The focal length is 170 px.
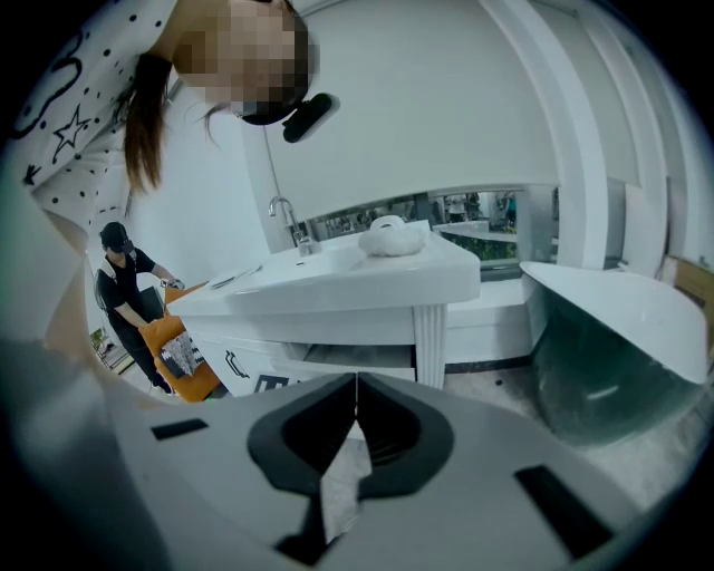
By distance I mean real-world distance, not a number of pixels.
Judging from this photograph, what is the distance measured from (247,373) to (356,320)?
20.24 inches

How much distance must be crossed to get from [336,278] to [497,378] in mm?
1069

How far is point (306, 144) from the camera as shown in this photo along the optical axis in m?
0.709

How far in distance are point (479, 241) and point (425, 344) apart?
4.607 ft

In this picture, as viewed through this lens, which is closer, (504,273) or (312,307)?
(312,307)

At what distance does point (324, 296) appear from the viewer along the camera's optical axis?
0.222m

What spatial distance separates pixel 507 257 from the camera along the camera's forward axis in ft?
3.850

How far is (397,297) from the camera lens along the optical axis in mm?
196

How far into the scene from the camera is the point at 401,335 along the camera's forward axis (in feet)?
0.858

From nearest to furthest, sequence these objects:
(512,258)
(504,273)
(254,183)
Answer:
(254,183) < (504,273) < (512,258)

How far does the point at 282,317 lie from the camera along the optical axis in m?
0.308

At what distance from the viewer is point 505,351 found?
2.310 ft

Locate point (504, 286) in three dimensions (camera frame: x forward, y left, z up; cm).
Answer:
(77.4, -80.9, -0.1)

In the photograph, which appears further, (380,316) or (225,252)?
(225,252)

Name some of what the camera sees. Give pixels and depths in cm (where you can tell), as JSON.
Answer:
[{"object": "pulled-out drawer", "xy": [355, 355]}, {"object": "dark-sided bathtub", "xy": [602, 346]}, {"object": "sink counter", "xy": [334, 283], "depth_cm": 21.1}, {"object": "faucet", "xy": [289, 218]}, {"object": "orange chair", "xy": [157, 332]}]

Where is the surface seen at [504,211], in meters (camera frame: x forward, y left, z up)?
(1.017, -1.134, 0.587)

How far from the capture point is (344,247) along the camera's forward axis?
2.185 ft

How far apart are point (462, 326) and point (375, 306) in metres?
0.704
